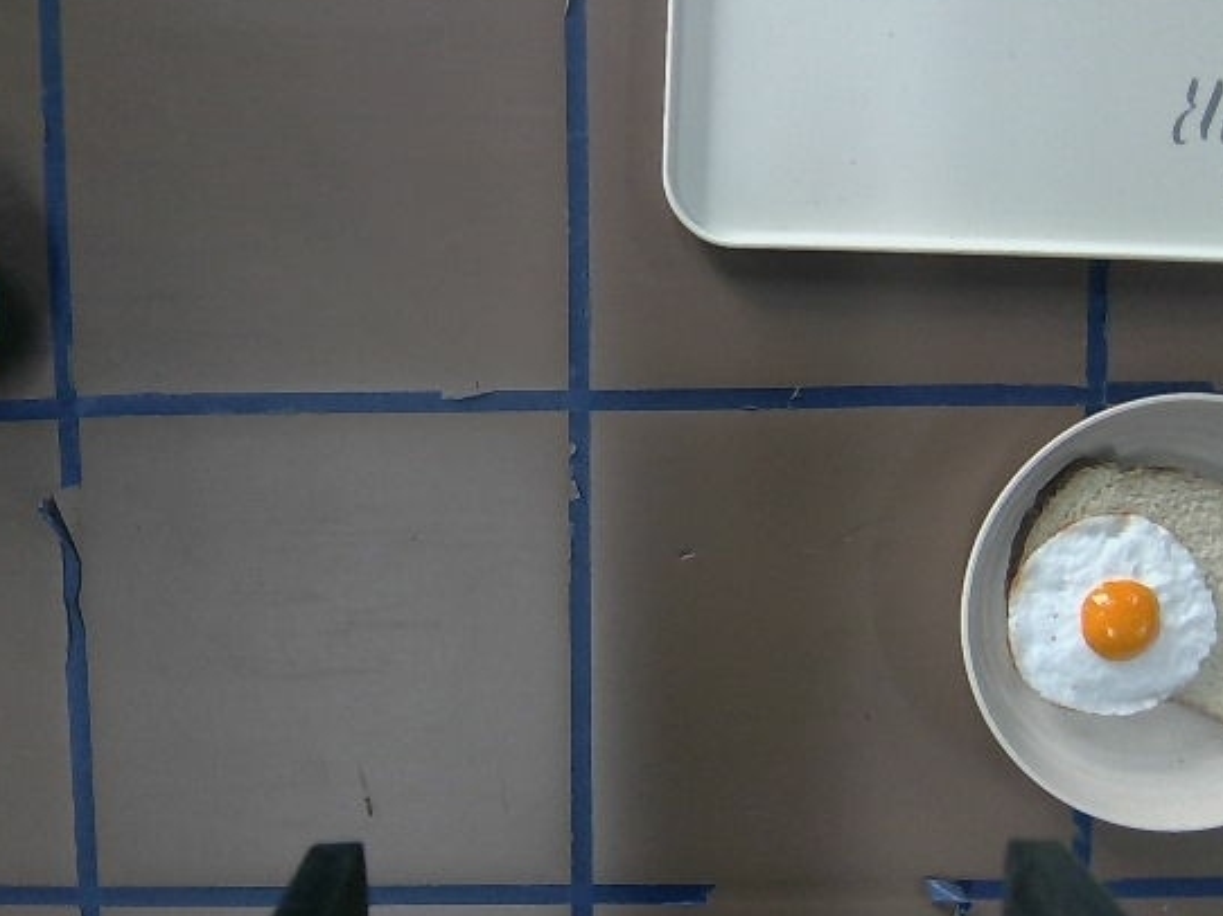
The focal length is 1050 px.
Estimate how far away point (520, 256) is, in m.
0.49
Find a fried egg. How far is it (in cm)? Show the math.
Position in the image: (1113, 608)
Endpoints: (1009, 614), (1215, 614)
Apparent size = 1215 - 1009 = 206 px
True size ≈ 9.2 cm
Distance = focal length · true size / apparent size = 1050 · 9.2 / 206 = 46.9 cm
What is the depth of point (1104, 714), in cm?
47.8
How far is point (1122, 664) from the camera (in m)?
0.47
